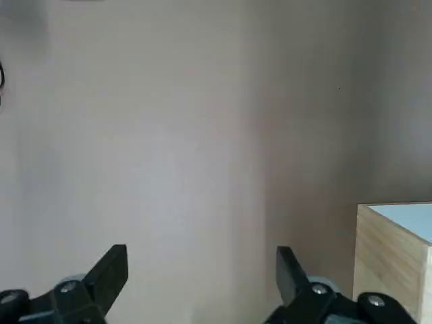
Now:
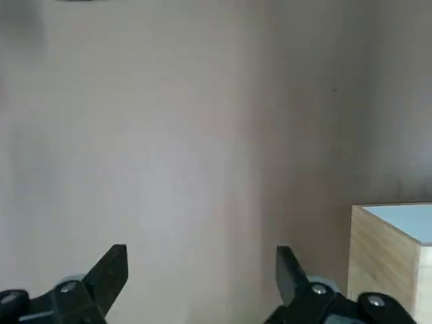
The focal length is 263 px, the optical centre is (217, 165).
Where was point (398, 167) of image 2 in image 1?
[405, 165]
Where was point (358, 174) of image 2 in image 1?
[363, 173]
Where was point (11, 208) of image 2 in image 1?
[17, 207]
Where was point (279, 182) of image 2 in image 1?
[284, 181]
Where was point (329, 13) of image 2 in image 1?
[334, 9]
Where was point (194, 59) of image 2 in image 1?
[197, 57]
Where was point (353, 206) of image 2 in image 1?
[359, 205]
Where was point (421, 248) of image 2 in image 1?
[428, 248]
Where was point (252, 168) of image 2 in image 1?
[256, 167]
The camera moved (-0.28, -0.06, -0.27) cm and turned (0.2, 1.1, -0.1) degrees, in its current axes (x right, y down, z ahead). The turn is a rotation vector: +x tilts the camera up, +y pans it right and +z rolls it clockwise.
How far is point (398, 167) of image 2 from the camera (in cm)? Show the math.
Match in image 1: (405, 165)
Lens distortion: small
Without the rotation = (405, 165) rotated by (-0.2, -1.1, 0.1) degrees = (397, 166)
Disparity in x = 397 - 398 = -1 px, too small to triangulate
Estimated depth ≈ 59.3 cm
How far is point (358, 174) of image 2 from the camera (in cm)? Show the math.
Match in image 1: (363, 173)
Lens distortion: small
Without the rotation = (363, 173) rotated by (-0.2, -1.1, 0.1) degrees = (356, 174)
Disparity in x = 356 - 358 = -2 px, too small to triangulate
Estimated depth ≈ 59.6 cm
